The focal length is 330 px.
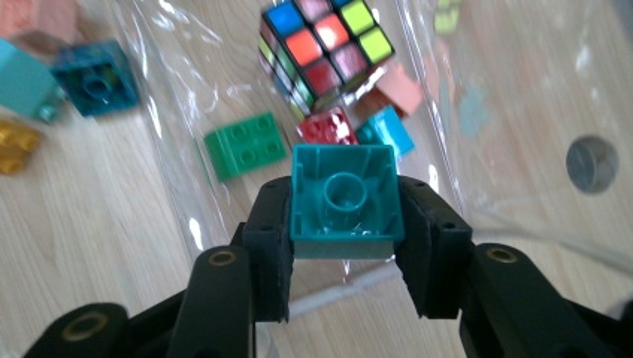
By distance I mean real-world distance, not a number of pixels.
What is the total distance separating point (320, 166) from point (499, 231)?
209 millimetres

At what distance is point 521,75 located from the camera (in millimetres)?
263

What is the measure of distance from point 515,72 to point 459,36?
57 millimetres

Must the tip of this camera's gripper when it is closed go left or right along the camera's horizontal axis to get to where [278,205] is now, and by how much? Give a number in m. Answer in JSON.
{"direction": "left", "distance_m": 0.018}

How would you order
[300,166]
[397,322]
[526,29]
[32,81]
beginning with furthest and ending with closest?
1. [526,29]
2. [397,322]
3. [32,81]
4. [300,166]

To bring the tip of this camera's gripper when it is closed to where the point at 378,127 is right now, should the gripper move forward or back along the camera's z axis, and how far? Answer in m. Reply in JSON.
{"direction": "forward", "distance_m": 0.093}

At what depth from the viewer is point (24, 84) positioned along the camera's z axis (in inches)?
7.09

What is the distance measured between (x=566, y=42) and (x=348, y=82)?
0.729ft

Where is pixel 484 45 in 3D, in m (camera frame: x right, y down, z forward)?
(0.135, -0.107, 0.258)

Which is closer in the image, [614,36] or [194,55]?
[194,55]

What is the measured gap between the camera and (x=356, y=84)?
19.4 centimetres

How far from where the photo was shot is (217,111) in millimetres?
218

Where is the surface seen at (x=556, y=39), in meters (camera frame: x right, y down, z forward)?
(0.202, -0.117, 0.270)

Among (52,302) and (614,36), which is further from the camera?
(614,36)

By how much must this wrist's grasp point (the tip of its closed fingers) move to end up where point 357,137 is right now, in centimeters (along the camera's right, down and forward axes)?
(1.9, -3.4, 10.4)

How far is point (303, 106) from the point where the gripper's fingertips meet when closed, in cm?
10.2

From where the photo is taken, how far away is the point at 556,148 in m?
0.266

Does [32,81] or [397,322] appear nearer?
[32,81]

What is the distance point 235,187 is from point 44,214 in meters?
0.116

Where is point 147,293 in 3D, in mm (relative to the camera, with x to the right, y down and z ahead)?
(-108, 73, 206)

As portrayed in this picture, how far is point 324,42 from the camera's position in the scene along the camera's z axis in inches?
6.85

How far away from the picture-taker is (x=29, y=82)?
7.13 inches

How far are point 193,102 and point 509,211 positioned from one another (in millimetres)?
249

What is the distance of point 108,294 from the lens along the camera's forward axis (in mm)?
202

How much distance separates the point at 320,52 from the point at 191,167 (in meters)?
0.111

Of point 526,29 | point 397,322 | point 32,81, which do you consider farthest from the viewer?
point 526,29

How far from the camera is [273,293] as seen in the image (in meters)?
0.074
